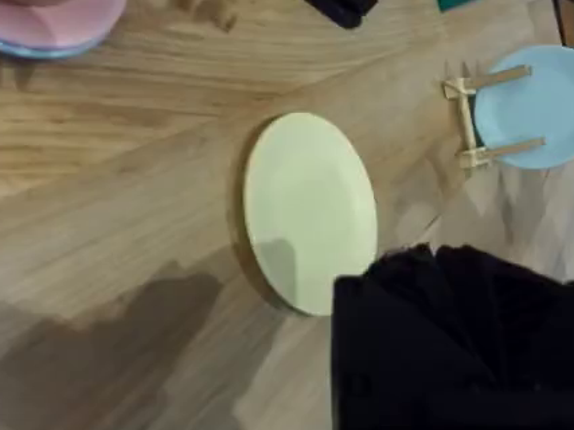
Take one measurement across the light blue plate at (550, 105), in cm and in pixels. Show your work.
Real size ≈ 11.2 cm
Edge pixels: (543, 46), (543, 168)
Size in the image = 168 − 46 = 122 px
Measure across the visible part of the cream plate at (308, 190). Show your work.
Real size ≈ 11.5 cm
Edge pixels: (293, 113), (327, 314)
Size in the image = √((327 − 293)² + (314 − 113)²) = 204 px
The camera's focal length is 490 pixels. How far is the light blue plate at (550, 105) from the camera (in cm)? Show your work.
Depth = focal length × real size / size in the image = 490 × 11.2 / 122 = 45.0 cm
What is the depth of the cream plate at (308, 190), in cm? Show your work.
Depth = focal length × real size / size in the image = 490 × 11.5 / 204 = 27.6 cm
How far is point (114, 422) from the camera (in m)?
0.18
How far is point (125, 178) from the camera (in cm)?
19.6
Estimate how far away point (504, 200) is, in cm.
56.1
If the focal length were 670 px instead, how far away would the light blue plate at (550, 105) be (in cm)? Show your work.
Depth = focal length × real size / size in the image = 670 × 11.2 / 122 = 61.5 cm
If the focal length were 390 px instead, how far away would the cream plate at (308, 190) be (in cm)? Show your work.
Depth = focal length × real size / size in the image = 390 × 11.5 / 204 = 22.0 cm
